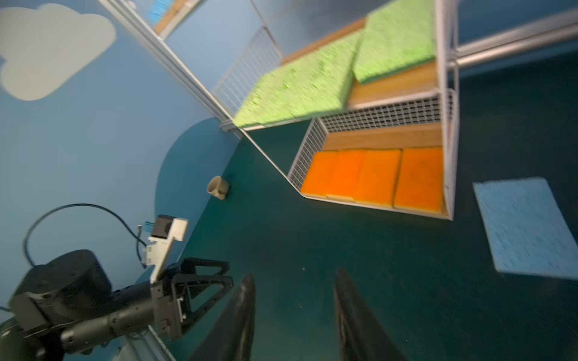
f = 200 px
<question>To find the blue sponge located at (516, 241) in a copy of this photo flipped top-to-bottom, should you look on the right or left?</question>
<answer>right</answer>
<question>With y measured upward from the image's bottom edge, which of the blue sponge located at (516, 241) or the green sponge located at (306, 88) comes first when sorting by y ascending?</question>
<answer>the blue sponge</answer>
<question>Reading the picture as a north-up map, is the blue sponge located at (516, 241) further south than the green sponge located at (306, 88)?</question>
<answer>yes</answer>
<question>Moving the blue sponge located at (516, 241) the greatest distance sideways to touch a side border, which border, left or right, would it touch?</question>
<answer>left</answer>
